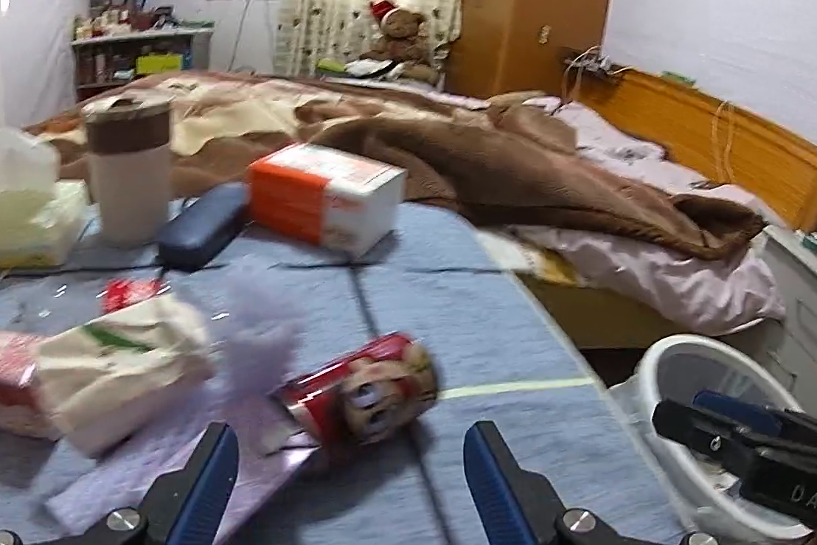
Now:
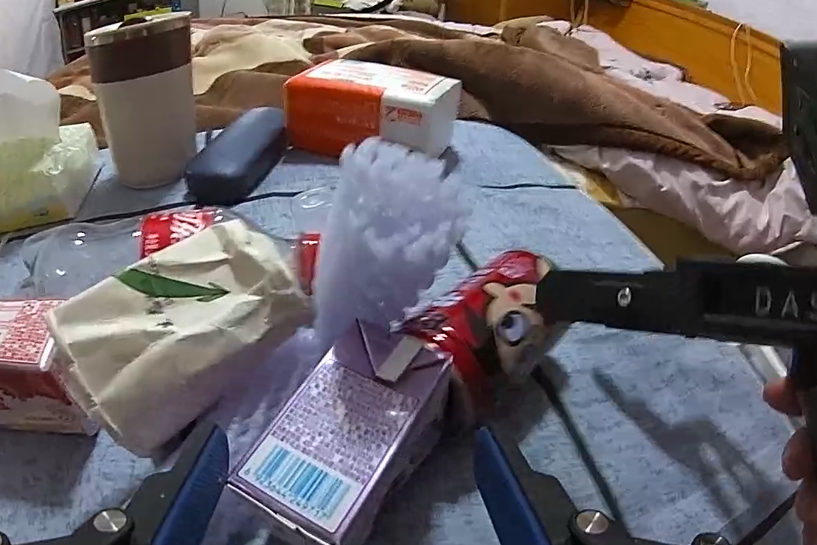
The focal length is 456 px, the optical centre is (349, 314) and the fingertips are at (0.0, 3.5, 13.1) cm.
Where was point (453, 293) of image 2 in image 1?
[330, 363]
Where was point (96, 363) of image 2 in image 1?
[59, 386]
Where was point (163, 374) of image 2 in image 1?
[104, 399]
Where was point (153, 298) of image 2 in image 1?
[104, 345]
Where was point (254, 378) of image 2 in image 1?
[169, 411]
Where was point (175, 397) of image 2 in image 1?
[112, 416]
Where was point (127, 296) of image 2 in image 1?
[87, 342]
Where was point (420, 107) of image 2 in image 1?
[358, 197]
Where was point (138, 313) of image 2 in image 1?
[93, 354]
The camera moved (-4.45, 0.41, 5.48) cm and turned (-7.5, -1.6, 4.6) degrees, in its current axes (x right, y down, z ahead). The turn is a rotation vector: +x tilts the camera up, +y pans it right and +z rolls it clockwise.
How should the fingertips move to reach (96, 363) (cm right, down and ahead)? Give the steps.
Match in image 1: (59, 386)
Lens distortion: too large to triangulate
Estimated depth ≈ 12.2 cm
Right of the camera ≈ -7.7 cm
Down from the camera ≈ 1.5 cm
Offset = (right, down, depth) − fingertips = (-7.7, 1.5, 12.2) − (0.0, 3.5, 13.1) = (-7.7, -2.0, -0.9) cm
Would closing now pinch that exact spot? no
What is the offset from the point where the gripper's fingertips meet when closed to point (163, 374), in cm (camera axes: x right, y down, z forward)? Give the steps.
Match in image 1: (104, 399)
Lens distortion: too large to triangulate
Estimated depth ≈ 13.1 cm
Right of the camera ≈ -5.7 cm
Down from the camera ≈ 1.8 cm
Offset = (right, down, depth) − fingertips = (-5.7, 1.8, 13.1) − (0.0, 3.5, 13.1) = (-5.7, -1.7, 0.0) cm
Would closing now pinch that exact spot? no
